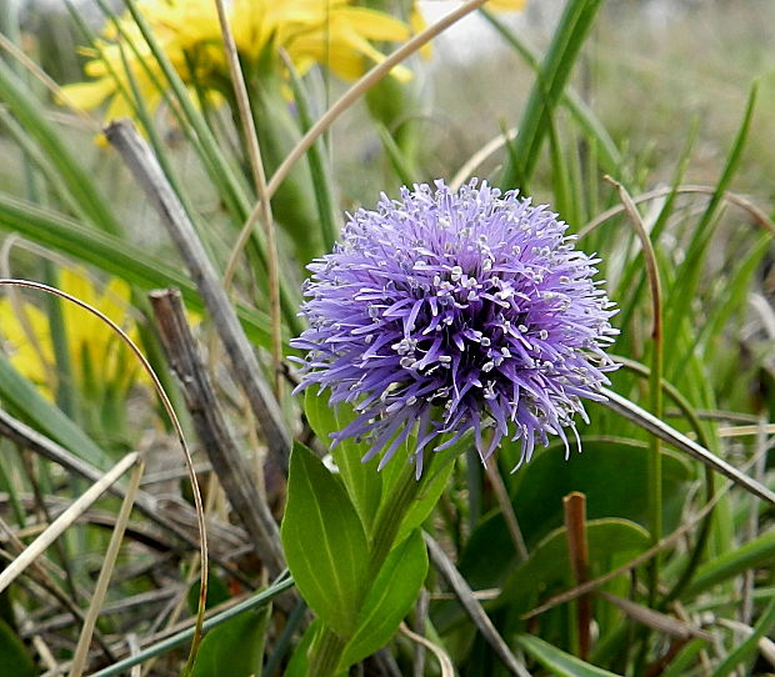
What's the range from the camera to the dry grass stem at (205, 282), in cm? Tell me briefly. The dry grass stem at (205, 282) sits about 10.7 cm away.
